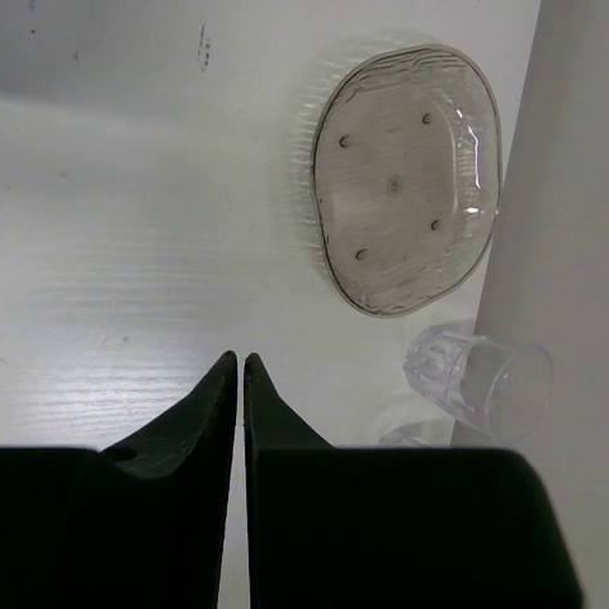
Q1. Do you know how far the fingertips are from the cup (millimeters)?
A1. 201

